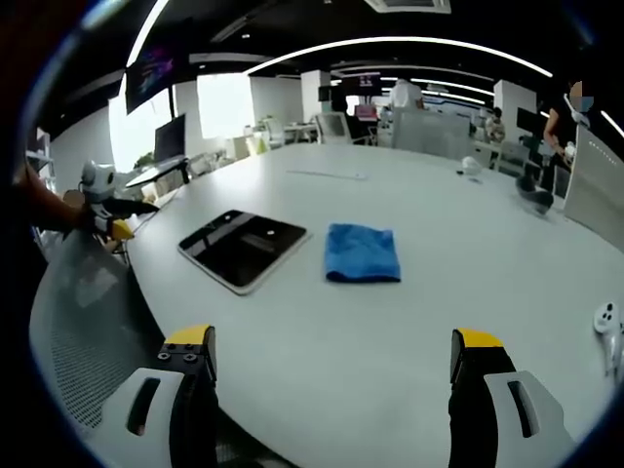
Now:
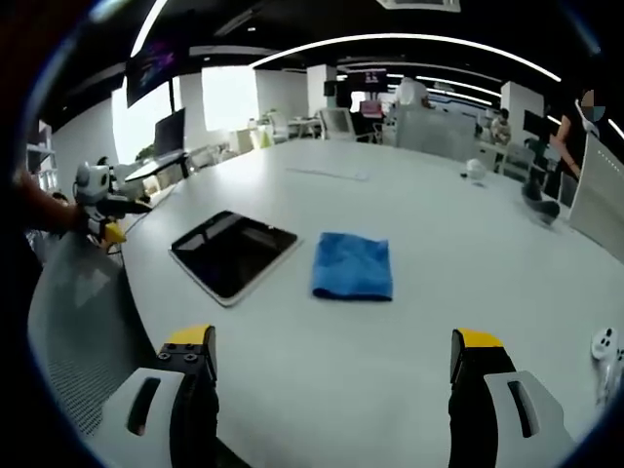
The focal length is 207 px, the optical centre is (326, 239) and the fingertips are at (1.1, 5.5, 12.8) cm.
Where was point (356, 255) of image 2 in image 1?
[364, 243]
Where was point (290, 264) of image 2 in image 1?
[300, 255]
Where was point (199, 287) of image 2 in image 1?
[212, 278]
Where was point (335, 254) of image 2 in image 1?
[345, 243]
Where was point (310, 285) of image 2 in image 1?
[323, 270]
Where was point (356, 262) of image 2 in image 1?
[364, 249]
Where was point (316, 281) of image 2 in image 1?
[329, 266]
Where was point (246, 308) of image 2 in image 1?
[260, 296]
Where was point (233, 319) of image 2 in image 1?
[246, 308]
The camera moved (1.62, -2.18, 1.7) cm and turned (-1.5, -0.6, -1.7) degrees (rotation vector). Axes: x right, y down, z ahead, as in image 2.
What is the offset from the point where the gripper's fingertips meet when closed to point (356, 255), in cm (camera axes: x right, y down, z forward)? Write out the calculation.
Match in image 1: (364, 243)
Lens distortion: small
Without the rotation = (364, 243) rotated by (1.5, 0.6, 1.7) degrees = (366, 239)
Disparity in y = 239 - 255 = -16 px
Pixels from centre = 239 - 239 = 0 px
Depth = (focal length * move down - pixels from centre * move ahead) / disparity = (207 * (-2.18) - 0 * 1.7) / (-16) = (-451.26 - 0) / (-16) = -451.26 / (-16) = 28.2 cm
Right of the camera = (x - centre x) * depth / focal length = (356 - 326) * 28.2 / 207 = 4.1 cm
Down from the camera = (y - centre y) * depth / focal length = (255 - 239) * 28.2 / 207 = 2.2 cm
Offset = (right, down, depth) - fingertips = (4.1, 2.2, 28.2) - (1.1, 5.5, 12.8) = (3.0, -3.3, 15.4) cm
Between the fingers? no
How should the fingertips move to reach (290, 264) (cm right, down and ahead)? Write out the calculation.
Match in image 1: (300, 255)
Lens distortion: too large to triangulate
Depth ~ 28.7 cm
Right of the camera ~ -5.1 cm
Down from the camera ~ 3.6 cm
Offset = (right, down, depth) - fingertips = (-5.1, 3.6, 28.7) - (1.1, 5.5, 12.8) = (-6.2, -1.9, 15.9) cm
Between the fingers? no
